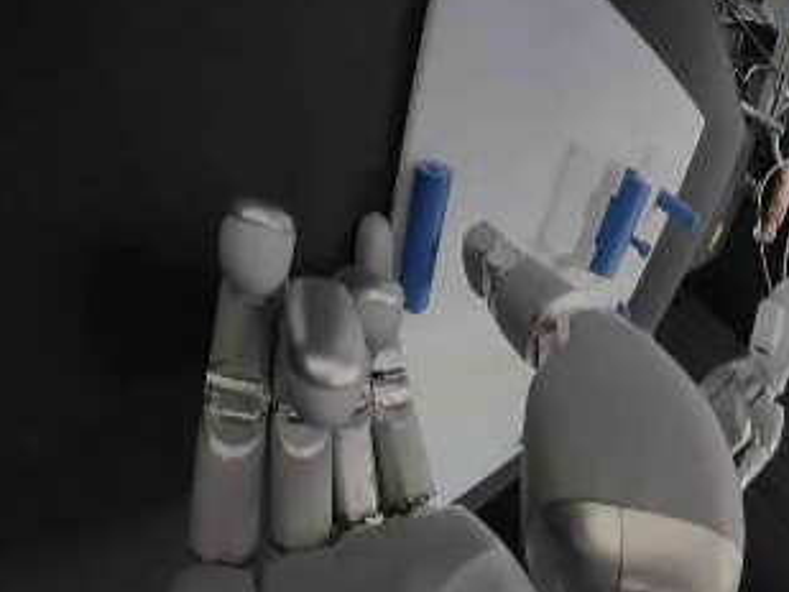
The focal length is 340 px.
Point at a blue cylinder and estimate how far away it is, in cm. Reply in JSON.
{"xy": [624, 213], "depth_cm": 20.3}
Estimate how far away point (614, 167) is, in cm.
22.0
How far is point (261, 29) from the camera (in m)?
0.078
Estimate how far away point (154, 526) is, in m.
0.132
